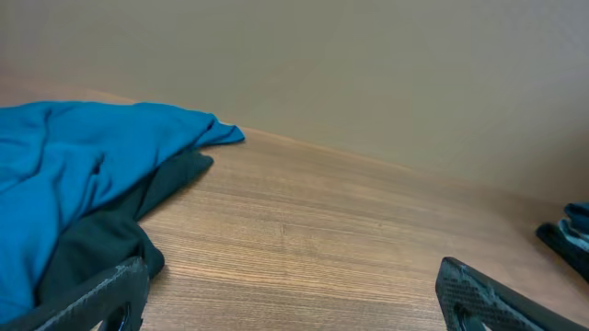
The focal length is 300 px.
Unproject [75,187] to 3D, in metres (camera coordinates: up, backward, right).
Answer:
(-0.020, -0.286, -0.213)

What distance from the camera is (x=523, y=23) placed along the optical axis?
22.02 inches

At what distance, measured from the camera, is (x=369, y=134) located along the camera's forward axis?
2.171 ft

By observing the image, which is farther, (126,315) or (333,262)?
(333,262)

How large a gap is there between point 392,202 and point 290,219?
0.224 meters

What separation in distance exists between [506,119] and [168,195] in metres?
0.718

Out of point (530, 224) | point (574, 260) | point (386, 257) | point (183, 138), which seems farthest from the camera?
point (530, 224)

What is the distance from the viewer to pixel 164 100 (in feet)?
1.917

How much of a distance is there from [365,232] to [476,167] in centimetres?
46.6

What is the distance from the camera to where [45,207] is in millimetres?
248

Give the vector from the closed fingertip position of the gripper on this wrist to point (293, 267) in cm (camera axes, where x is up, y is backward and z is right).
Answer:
(-8.0, -24.2, -0.1)

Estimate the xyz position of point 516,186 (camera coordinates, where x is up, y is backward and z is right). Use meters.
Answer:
(-0.052, -0.778, 0.583)

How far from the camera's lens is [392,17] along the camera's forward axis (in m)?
0.536

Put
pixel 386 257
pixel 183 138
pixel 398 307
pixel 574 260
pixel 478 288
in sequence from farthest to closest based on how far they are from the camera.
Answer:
pixel 574 260, pixel 183 138, pixel 386 257, pixel 398 307, pixel 478 288

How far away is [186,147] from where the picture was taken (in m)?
0.443

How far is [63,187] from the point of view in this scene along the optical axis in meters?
0.282

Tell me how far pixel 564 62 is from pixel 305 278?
0.698 meters

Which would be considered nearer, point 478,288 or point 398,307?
point 478,288

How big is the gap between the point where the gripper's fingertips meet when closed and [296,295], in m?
0.232

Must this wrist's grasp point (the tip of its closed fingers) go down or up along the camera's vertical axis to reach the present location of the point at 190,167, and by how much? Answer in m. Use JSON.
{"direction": "up", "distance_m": 0.032}

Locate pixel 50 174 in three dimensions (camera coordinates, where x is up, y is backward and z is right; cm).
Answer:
(-0.8, -28.7, -23.8)

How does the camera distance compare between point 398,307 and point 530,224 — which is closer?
point 398,307

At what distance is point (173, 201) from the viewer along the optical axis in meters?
0.365

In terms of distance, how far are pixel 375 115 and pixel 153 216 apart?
1.569 feet

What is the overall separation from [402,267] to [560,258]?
1.307 ft

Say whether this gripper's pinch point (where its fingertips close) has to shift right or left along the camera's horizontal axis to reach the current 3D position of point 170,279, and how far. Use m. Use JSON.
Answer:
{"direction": "left", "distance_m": 0.115}

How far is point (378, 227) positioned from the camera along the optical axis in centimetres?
45.8
